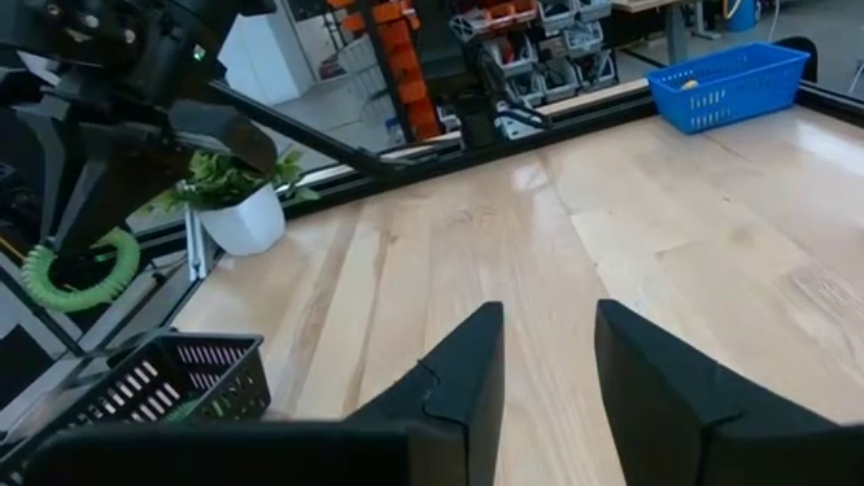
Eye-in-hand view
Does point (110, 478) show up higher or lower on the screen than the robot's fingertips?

In the photo, point (110, 478) appears lower than the robot's fingertips.

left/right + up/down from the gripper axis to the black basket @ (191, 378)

Go 24.7 cm left and 18.2 cm down.

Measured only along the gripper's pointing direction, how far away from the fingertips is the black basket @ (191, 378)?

22.3 cm in the pointing direction.

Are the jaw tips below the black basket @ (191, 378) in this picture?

No.

